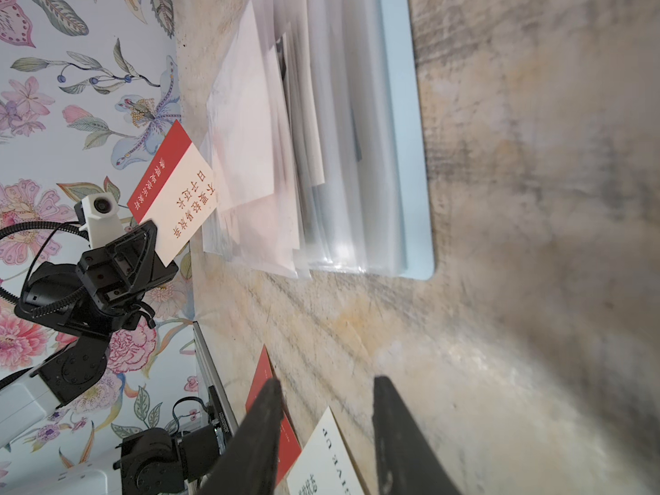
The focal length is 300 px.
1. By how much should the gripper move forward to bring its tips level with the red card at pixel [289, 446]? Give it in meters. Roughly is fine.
Estimated 0.09 m.
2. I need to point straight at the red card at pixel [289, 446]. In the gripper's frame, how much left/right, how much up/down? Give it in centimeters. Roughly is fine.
The in-plane displacement from the gripper axis to the red card at pixel [289, 446] amounts to 3 cm to the left and 19 cm down.
